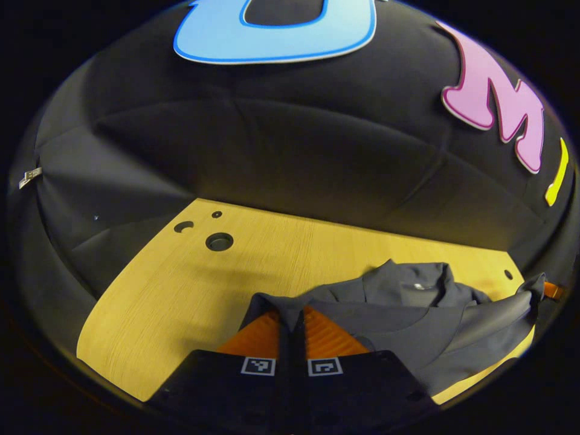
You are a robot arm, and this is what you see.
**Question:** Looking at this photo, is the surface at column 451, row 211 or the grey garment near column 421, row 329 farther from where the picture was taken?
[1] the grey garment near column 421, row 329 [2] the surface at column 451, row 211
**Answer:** 2

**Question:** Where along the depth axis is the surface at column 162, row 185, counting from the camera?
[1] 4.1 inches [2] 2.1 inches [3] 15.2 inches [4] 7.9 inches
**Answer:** 3

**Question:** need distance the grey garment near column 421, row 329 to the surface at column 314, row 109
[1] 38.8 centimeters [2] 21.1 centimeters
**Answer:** 1

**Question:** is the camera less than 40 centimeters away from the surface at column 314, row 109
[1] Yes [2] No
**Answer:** 1

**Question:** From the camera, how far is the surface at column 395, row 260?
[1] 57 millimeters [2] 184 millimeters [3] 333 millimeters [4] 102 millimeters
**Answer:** 3

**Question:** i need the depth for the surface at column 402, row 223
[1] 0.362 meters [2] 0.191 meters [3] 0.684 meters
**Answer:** 1

